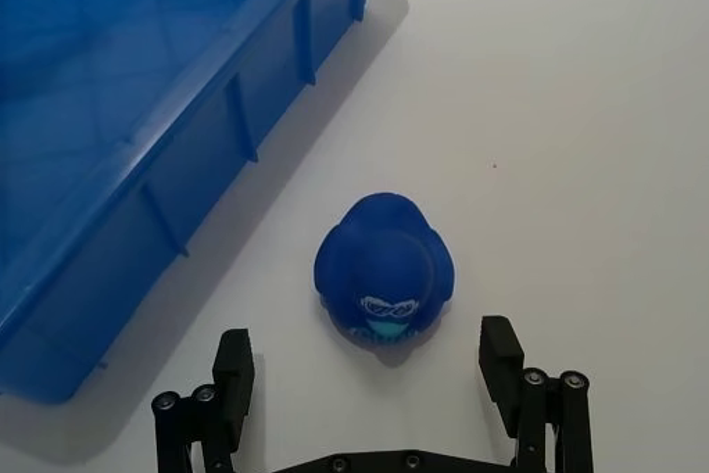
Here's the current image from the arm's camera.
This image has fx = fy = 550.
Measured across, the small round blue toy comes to 1.8 in.
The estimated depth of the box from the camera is 6.9 in.
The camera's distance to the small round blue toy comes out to 6.4 in.
